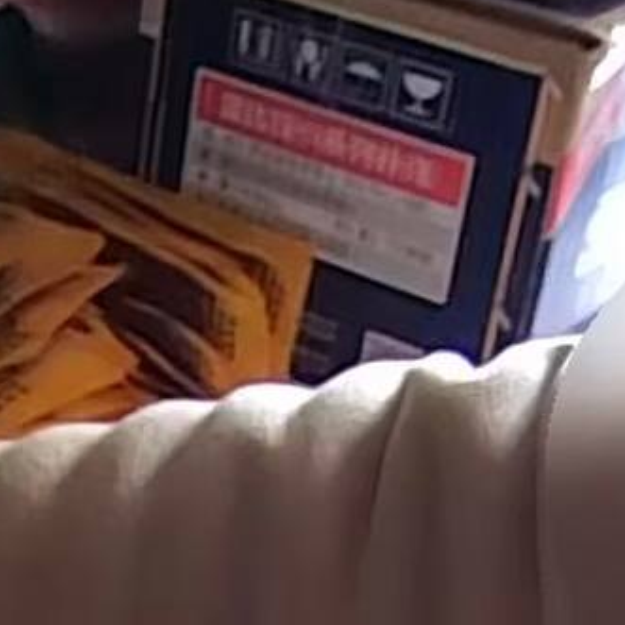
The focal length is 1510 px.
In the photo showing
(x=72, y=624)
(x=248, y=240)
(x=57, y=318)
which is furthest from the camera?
(x=248, y=240)

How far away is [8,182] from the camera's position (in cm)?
63.5

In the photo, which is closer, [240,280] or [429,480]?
[429,480]

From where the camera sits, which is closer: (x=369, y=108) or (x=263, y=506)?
(x=263, y=506)

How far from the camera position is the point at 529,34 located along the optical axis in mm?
544

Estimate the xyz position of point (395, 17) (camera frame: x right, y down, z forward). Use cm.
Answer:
(3.1, -11.1, 56.7)

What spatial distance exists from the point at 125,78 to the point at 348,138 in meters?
0.415

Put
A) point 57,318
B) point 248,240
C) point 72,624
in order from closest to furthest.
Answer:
point 72,624
point 57,318
point 248,240

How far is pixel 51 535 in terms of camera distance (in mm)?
317

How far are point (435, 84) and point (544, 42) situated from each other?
1.75 inches

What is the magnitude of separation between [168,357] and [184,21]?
14.4 cm

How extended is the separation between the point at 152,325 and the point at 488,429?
268 millimetres

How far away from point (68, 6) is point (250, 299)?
0.401m

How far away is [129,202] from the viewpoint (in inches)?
24.62

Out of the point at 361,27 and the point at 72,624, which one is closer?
the point at 72,624

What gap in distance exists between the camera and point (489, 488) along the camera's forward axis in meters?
0.310

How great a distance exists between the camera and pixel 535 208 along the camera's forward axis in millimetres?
561

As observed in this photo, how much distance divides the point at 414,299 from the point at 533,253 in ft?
0.182

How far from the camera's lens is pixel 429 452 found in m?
0.314

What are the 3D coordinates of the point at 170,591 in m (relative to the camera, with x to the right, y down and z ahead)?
(-0.029, 0.057, 0.310)

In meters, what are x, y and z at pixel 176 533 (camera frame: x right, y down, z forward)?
(-0.028, 0.046, 0.313)

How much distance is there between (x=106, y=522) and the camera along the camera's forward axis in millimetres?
317

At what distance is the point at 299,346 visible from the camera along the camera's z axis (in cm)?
63.4
